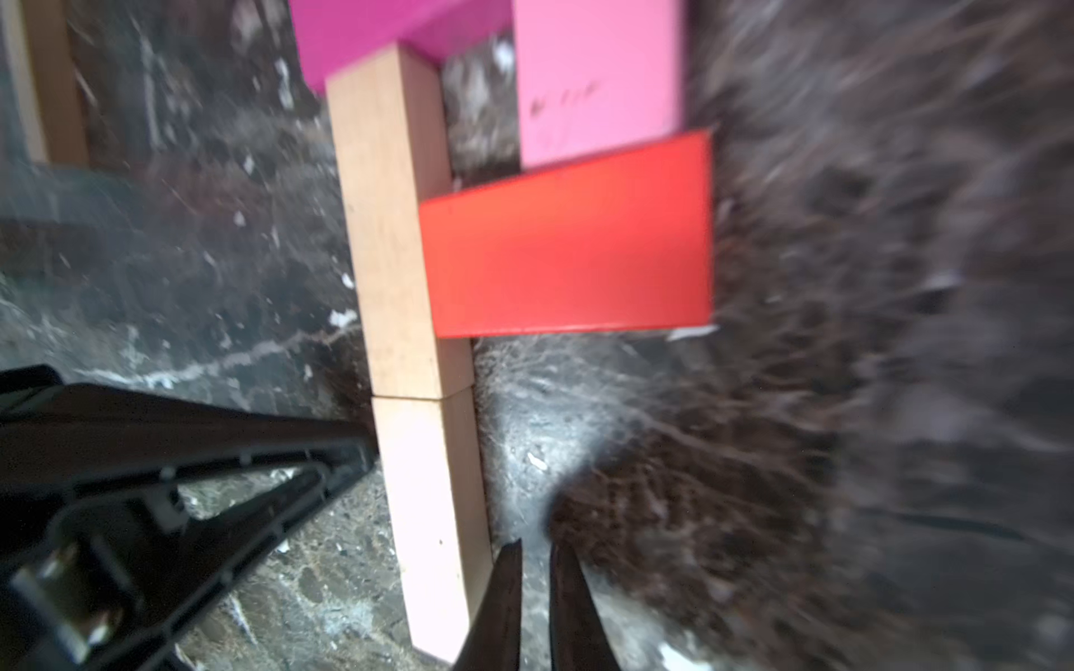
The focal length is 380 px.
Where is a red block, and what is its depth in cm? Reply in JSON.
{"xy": [576, 247], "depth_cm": 7.2}
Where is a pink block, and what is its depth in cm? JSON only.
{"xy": [602, 57], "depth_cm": 6.4}
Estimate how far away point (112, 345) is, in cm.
21.6
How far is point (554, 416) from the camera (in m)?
0.097
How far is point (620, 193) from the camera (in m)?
0.066
